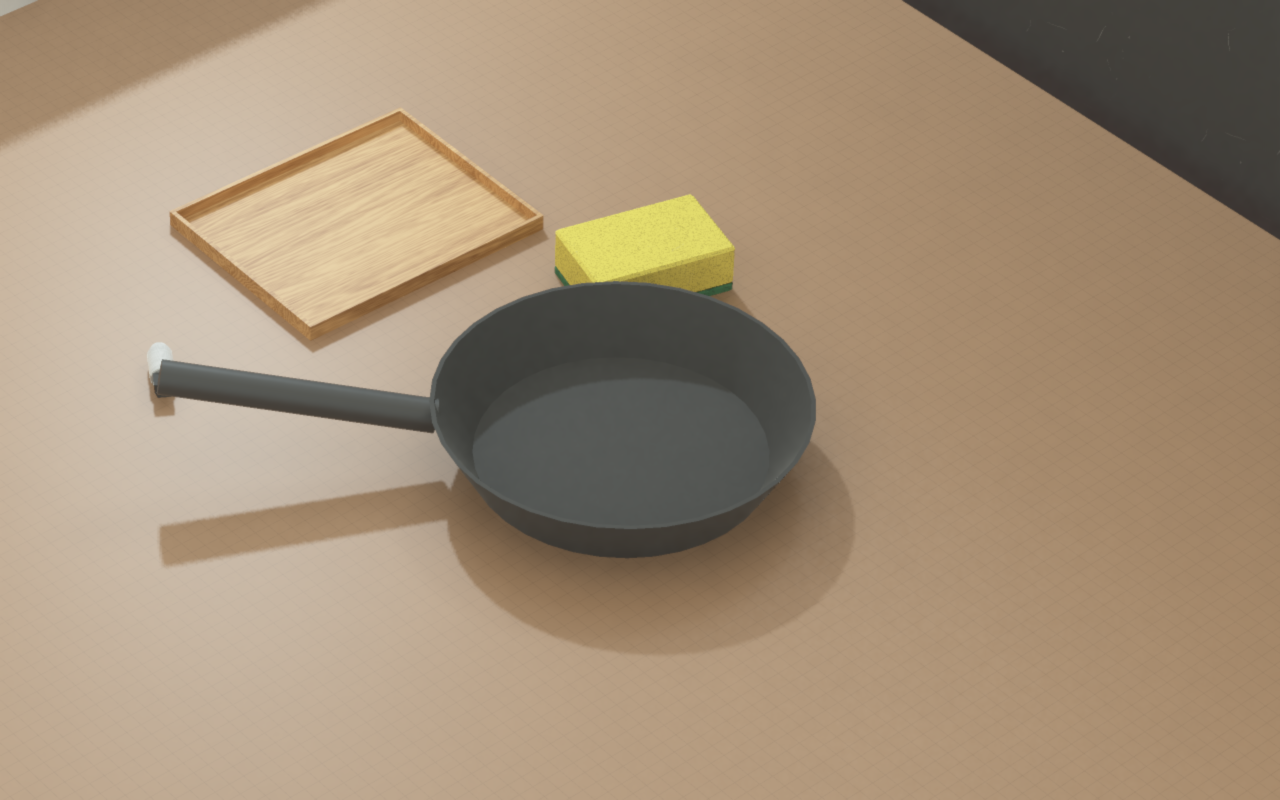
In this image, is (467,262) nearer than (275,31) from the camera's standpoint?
Yes

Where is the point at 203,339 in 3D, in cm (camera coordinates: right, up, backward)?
(-28.1, 3.9, -267.2)

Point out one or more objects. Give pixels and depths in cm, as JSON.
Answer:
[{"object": "pan", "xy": [587, 413], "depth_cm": 262.1}]

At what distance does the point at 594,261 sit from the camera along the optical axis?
2.690 meters

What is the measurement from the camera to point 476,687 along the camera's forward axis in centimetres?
243.1

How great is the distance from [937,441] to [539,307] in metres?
0.268

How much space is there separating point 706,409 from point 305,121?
0.409 meters

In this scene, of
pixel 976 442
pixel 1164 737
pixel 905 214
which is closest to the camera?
pixel 1164 737

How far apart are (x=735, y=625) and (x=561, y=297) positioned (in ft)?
0.936

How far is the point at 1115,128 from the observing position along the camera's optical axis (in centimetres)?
292.5

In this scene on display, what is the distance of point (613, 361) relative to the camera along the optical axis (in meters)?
2.662

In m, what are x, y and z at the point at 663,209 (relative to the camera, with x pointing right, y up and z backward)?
(0.015, 0.126, -2.735)

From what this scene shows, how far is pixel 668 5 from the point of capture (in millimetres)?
2982

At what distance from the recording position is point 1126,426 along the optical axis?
263.4 centimetres

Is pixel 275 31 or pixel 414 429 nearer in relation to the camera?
pixel 414 429

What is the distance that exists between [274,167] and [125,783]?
578 mm

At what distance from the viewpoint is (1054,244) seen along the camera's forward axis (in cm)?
277.9

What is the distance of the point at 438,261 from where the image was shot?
2738mm
